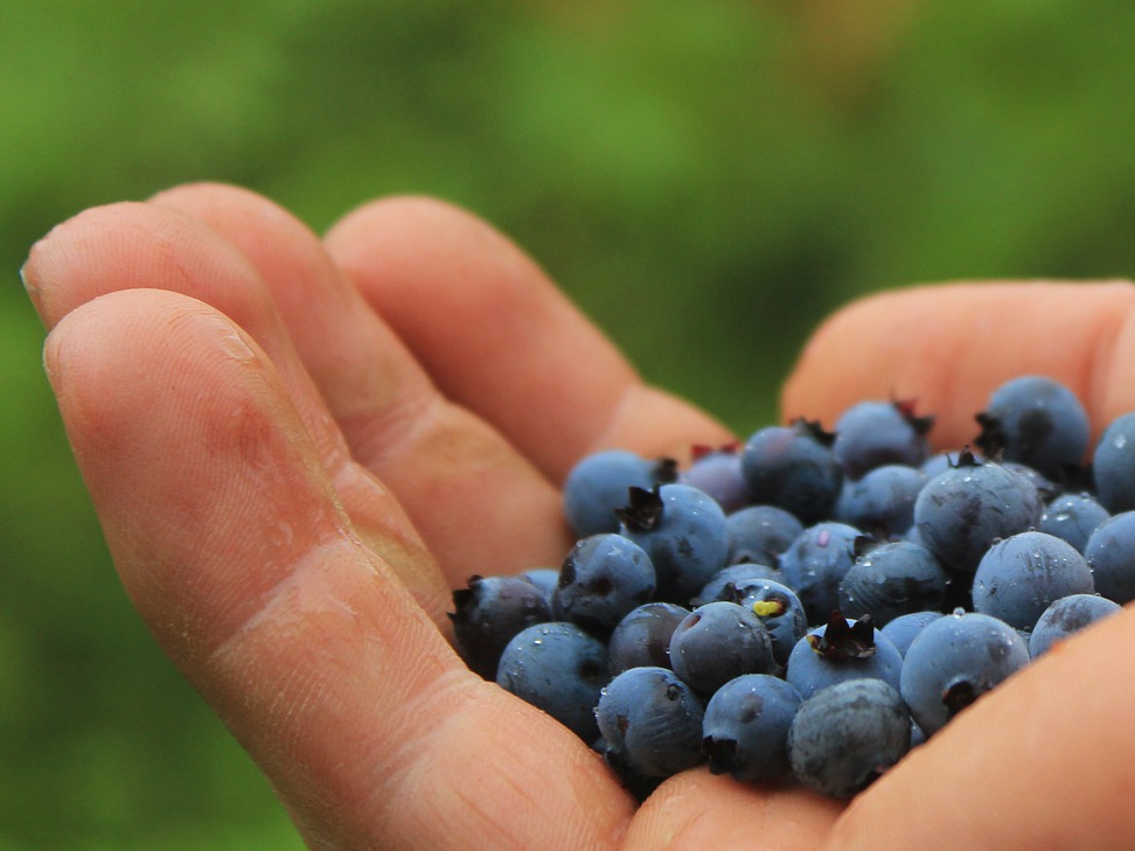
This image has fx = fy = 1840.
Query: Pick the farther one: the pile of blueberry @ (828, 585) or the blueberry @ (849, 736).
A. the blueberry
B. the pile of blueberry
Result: B
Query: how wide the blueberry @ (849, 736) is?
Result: 1.1 centimetres
